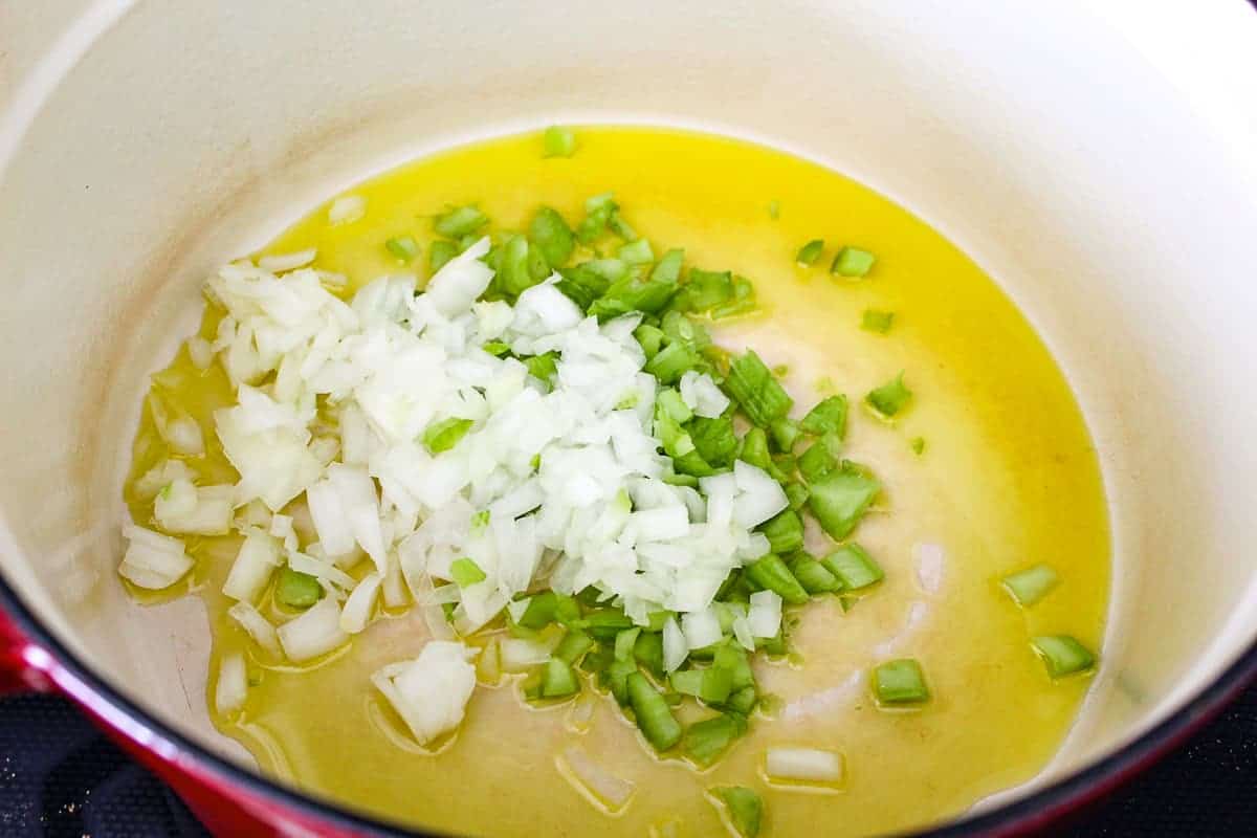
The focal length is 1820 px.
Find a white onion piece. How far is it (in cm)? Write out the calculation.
Position in the image: (429, 688)
Edges: (402, 719), (467, 649)
Size in the image = √((467 − 402)² + (719 − 649)²) = 96 px
Real size ≈ 1.8 cm
Distance = focal length × real size / size in the image = 1820 × 1.8 / 96 = 34.1 cm
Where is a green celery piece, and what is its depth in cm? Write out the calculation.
Position in the image: (633, 298)
Edges: (590, 307), (675, 288)
Size in the image = √((675 − 590)² + (307 − 288)²) = 87 px
Real size ≈ 1.8 cm
Distance = focal length × real size / size in the image = 1820 × 1.8 / 87 = 37.7 cm
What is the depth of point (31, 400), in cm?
35.2
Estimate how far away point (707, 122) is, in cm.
42.9
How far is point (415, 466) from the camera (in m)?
0.354
